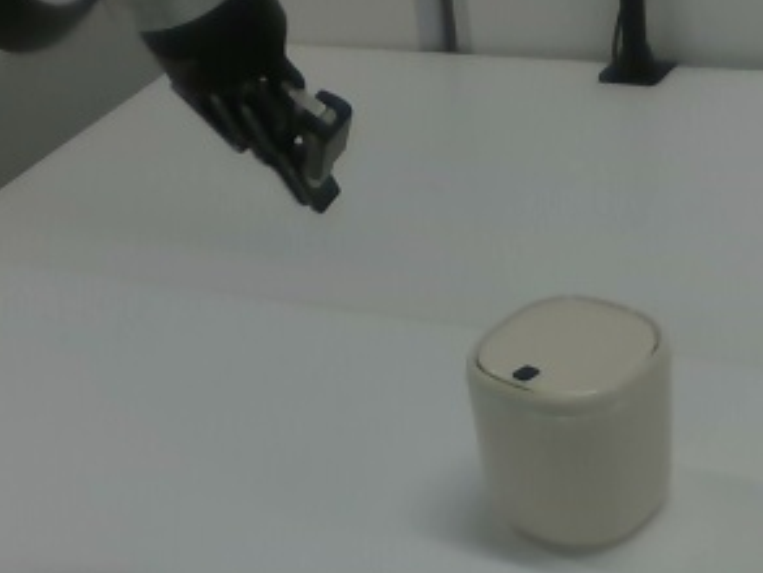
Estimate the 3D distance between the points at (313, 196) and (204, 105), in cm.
8.4
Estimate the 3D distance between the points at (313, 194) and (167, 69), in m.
0.133
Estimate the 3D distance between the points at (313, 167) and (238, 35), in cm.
10.3
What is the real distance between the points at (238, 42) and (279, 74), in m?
0.036
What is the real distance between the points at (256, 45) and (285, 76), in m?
0.030
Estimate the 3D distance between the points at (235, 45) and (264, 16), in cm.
2.3
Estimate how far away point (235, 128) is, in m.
0.920
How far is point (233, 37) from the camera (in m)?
0.831
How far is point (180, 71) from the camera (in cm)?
84.9
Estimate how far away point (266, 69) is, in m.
0.855
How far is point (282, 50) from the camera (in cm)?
86.0
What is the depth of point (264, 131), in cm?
89.7
